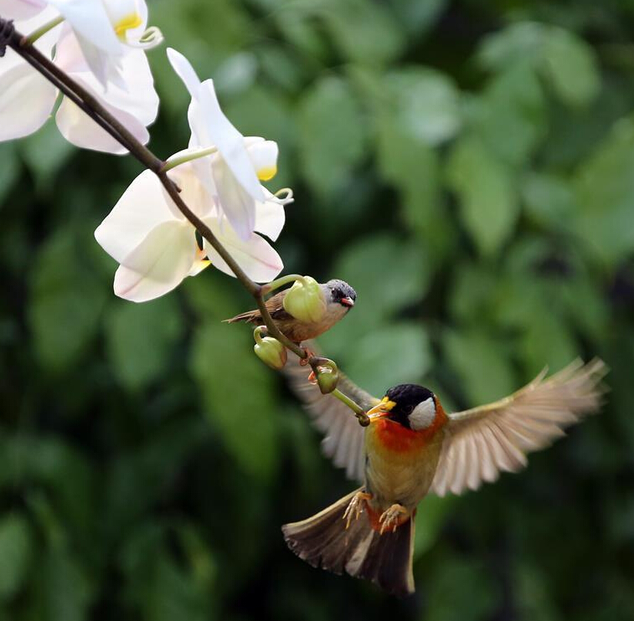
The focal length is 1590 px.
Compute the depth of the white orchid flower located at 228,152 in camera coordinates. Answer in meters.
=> It's 0.836 meters away.
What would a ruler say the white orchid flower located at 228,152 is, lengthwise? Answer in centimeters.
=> 10.5 centimeters or so.
